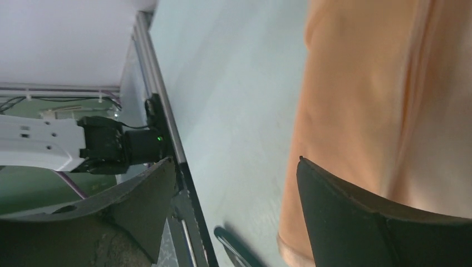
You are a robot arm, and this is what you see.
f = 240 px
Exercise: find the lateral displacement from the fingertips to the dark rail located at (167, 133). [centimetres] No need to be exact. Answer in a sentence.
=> To be in line with the dark rail located at (167, 133), the fingertips should slide 12cm left.
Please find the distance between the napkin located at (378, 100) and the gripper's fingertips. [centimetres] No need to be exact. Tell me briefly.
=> The napkin located at (378, 100) sits 10cm from the gripper's fingertips.
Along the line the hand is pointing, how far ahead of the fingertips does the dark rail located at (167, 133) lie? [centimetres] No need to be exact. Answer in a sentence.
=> Ignoring sideways offset, the dark rail located at (167, 133) is ahead of the fingertips along the tool axis by 19cm.
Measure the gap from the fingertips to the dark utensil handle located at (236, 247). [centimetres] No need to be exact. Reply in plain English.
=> Distance from the fingertips to the dark utensil handle located at (236, 247): 18cm.
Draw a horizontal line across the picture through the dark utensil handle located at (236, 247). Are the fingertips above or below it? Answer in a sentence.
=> The fingertips appear above the dark utensil handle located at (236, 247) in the picture.
